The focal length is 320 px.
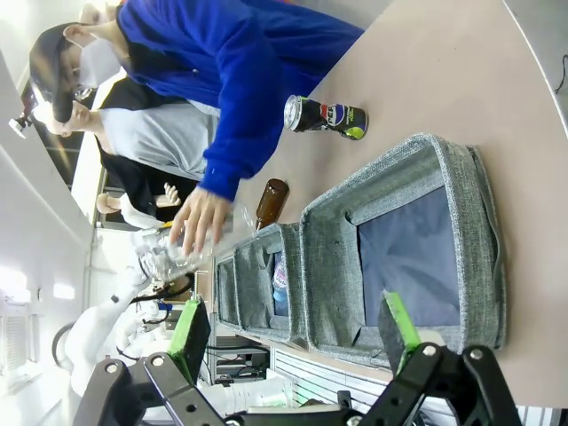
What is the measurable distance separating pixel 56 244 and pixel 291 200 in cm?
401.3

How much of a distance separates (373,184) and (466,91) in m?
0.170

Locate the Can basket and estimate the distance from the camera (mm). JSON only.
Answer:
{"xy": [485, 239], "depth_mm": 252}

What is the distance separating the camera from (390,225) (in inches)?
16.96

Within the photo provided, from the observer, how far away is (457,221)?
0.238 m

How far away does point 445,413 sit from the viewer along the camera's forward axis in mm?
440

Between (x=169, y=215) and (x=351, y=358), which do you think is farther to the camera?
(x=169, y=215)

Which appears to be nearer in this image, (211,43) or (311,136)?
(211,43)

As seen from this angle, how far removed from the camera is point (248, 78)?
521 mm

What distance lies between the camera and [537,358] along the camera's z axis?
0.700 feet

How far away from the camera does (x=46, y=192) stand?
9.822 feet

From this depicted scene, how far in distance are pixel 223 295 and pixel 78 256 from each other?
456.8cm

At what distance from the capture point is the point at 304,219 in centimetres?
49.8

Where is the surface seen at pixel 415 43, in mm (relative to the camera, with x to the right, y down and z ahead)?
(194, -261, 398)

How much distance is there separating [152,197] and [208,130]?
0.372 m

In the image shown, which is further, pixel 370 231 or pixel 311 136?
pixel 311 136

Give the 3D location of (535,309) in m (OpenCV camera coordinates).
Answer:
(0.235, 0.084, 0.227)

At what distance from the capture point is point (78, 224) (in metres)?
4.344
